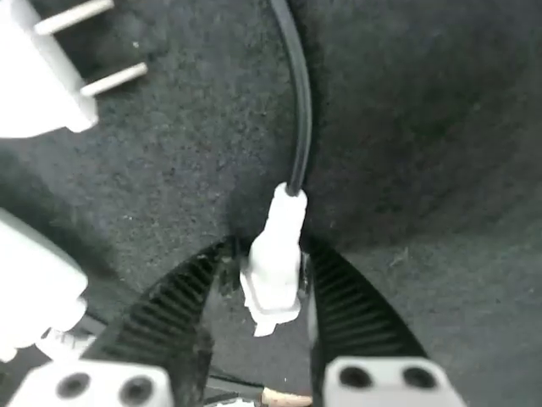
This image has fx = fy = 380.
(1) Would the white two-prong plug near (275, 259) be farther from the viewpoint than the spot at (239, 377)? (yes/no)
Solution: no
